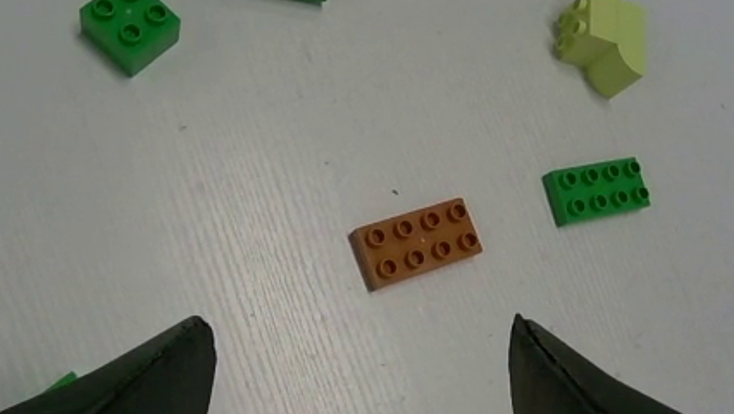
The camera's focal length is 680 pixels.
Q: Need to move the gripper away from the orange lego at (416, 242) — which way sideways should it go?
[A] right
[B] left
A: [B] left
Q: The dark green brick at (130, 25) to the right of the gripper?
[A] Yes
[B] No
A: [B] No
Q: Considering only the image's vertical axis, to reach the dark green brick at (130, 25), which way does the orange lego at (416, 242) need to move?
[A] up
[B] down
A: [A] up
